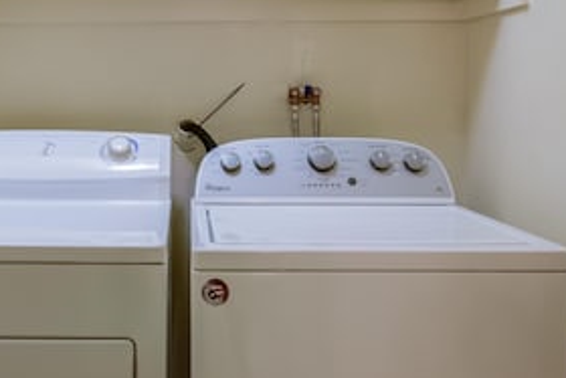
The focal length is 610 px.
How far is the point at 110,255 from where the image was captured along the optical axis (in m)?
1.03

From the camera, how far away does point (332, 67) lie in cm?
177

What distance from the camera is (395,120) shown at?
1.83 m

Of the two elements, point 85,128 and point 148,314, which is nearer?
point 148,314

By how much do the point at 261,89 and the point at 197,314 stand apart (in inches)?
34.3

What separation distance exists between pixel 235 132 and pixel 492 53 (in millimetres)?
702

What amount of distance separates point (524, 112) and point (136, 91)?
976 millimetres

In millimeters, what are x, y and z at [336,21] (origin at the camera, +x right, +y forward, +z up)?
(148, 1742, 481)

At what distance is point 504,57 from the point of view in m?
1.58

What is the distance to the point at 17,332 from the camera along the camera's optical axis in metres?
1.01

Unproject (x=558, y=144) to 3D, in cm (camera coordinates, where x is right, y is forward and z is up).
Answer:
(54, 136, 10)

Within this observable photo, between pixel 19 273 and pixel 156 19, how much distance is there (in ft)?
2.95

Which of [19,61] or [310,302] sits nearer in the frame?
[310,302]

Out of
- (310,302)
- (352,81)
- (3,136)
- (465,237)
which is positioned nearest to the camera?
(310,302)

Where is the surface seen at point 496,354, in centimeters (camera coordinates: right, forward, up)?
(33, 111, -25)

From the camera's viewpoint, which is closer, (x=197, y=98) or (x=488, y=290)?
(x=488, y=290)

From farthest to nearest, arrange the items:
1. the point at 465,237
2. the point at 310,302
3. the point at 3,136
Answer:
the point at 3,136, the point at 465,237, the point at 310,302

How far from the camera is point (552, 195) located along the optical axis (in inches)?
55.1

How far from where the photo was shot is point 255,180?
1528mm

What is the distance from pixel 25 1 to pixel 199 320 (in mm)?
1079

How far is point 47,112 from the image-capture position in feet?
5.41

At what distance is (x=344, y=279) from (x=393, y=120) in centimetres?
88

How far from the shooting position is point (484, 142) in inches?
68.7
